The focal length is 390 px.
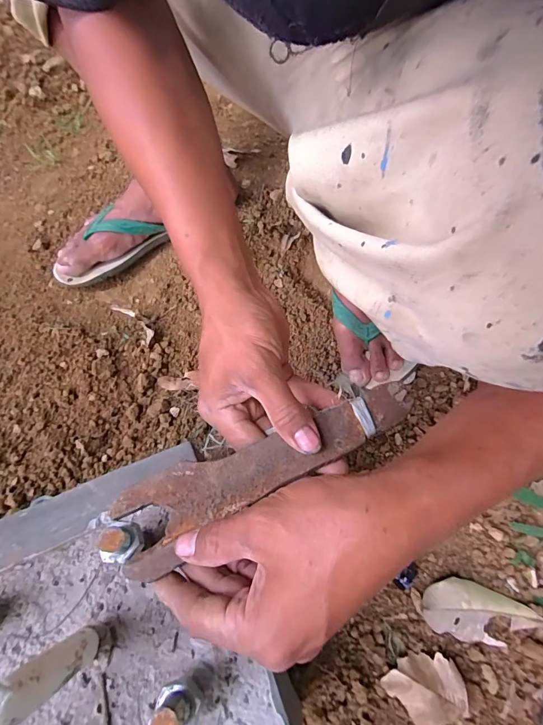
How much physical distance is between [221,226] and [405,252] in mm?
195

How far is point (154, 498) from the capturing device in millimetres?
248

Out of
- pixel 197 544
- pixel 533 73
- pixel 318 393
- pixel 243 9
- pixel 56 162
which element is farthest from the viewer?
pixel 56 162

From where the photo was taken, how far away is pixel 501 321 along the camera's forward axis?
123mm

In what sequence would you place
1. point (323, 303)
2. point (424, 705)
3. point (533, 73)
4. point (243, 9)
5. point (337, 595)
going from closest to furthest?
point (533, 73)
point (243, 9)
point (337, 595)
point (424, 705)
point (323, 303)

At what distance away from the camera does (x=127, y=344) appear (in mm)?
486

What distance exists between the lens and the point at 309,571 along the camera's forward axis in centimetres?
17.5

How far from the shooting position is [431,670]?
343 mm

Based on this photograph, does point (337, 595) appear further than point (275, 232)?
No

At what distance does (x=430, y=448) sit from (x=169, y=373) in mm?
334

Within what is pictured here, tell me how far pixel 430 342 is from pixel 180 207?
0.209 m

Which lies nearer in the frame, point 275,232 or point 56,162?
point 275,232

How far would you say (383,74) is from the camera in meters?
0.161

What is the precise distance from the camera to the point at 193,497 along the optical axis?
0.248 meters

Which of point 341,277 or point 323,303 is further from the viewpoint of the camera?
point 323,303

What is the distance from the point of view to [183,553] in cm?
22.1

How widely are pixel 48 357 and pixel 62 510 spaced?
0.796 ft

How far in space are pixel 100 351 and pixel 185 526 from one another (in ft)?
0.981

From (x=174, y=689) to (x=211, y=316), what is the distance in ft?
0.723

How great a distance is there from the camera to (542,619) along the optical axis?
14.41 inches

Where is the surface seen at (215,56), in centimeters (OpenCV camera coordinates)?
(-5.7, -30.8, 39.5)

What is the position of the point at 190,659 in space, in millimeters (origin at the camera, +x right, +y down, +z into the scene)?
(-51, 185, 244)

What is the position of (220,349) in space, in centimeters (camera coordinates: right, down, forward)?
(-3.5, -0.9, 26.5)
